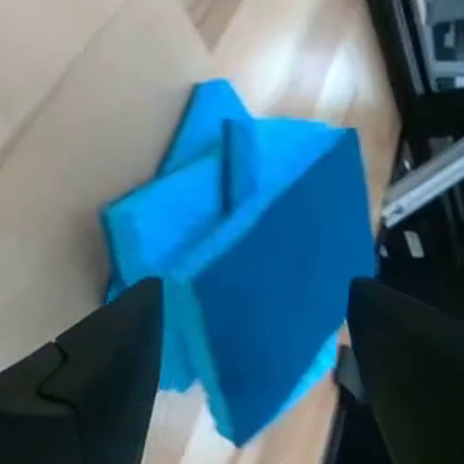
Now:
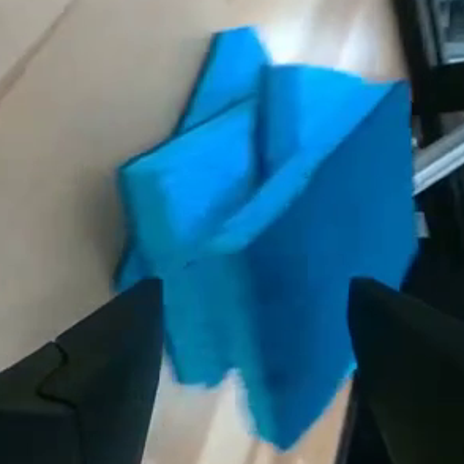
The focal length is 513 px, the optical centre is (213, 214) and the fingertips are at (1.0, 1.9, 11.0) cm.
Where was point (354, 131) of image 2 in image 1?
[305, 174]
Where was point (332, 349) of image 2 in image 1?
[288, 360]
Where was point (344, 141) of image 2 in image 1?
[295, 182]
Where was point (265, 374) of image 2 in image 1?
[223, 382]
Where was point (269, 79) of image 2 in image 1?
[231, 132]
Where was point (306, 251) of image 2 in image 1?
[260, 277]
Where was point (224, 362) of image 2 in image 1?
[190, 371]
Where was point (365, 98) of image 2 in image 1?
[318, 144]
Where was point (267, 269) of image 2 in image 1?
[224, 291]
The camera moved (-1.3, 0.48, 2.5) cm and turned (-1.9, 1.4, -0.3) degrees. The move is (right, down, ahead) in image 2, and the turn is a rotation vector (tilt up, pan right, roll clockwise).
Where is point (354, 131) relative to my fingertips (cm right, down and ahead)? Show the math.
Match in image 1: (305, 174)
Lens distortion: small
With the camera's turn undone = (305, 174) rotated by (1.9, -1.4, 0.3) degrees = (293, 157)
Disparity in x = 293 − 354 = -61 px
Pixels from centre = 293 − 213 = 80 px
Depth = (focal length × move right − pixels from centre × move ahead) ÷ disparity = (513 × (-1.3) − 80 × 2.5) ÷ (-61) = (-666.9 − 200) ÷ (-61) = -866.9 ÷ (-61) = 14.2 cm
Right of the camera = (x − centre x) × depth ÷ focal length = (354 − 213) × 14.2 ÷ 513 = 3.9 cm
Down from the camera = (y − centre y) × depth ÷ focal length = (131 − 214) × 14.2 ÷ 513 = -2.3 cm
From the fingertips = (right, down, depth) − fingertips = (3.9, -2.3, 14.2) − (1.0, 1.9, 11.0) = (2.9, -4.2, 3.2) cm
If I closed now, would that point be between the fingertips? no
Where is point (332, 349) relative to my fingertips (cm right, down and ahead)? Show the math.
Match in image 1: (288, 360)
Lens distortion: small
With the camera's turn undone = (288, 360) rotated by (1.9, -1.4, 0.3) degrees = (274, 342)
Disparity in x = 274 − 332 = -58 px
Pixels from centre = 274 − 213 = 61 px
Depth = (focal length × move right − pixels from centre × move ahead) ÷ disparity = (513 × (-1.3) − 61 × 2.5) ÷ (-58) = (-666.9 − 152.5) ÷ (-58) = -819.4 ÷ (-58) = 14.1 cm
Right of the camera = (x − centre x) × depth ÷ focal length = (332 − 213) × 14.1 ÷ 513 = 3.3 cm
Down from the camera = (y − centre y) × depth ÷ focal length = (349 − 214) × 14.1 ÷ 513 = 3.7 cm
From the fingertips = (right, down, depth) − fingertips = (3.3, 3.7, 14.1) − (1.0, 1.9, 11.0) = (2.3, 1.8, 3.1) cm
If I closed now, would that point be between the fingertips? no
